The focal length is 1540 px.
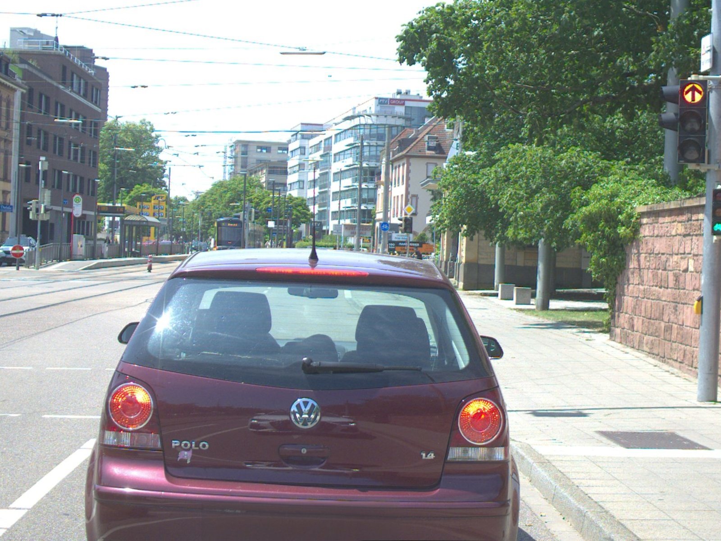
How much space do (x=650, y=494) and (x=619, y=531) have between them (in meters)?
1.32

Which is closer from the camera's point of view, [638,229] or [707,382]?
[707,382]

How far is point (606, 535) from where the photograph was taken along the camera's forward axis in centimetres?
796

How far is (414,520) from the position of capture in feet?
17.7

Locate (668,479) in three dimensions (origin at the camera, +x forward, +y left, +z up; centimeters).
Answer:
(982, -196, -132)

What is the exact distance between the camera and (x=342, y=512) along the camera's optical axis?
209 inches

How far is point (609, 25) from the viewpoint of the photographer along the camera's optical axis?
2413cm

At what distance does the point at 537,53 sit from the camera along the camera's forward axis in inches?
1034

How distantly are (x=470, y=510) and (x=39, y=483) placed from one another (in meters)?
4.54

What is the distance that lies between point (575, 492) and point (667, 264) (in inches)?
469

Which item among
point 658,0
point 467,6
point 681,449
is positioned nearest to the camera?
point 681,449

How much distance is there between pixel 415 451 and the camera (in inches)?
214

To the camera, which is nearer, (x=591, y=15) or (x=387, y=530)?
(x=387, y=530)

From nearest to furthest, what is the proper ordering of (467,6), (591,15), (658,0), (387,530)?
(387,530) → (591,15) → (658,0) → (467,6)

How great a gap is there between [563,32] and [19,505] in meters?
20.4

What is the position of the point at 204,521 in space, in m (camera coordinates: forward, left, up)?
(5.31, 0.54, -0.86)

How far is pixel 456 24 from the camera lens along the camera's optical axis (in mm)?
28573

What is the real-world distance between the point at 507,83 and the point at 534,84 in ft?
11.8

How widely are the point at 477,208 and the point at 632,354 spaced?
106ft

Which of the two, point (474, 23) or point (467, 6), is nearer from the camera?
point (474, 23)

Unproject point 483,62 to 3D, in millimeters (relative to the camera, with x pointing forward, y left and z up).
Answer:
(26307, -2097, 3513)

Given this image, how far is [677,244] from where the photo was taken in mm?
20144

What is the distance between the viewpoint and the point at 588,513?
857cm
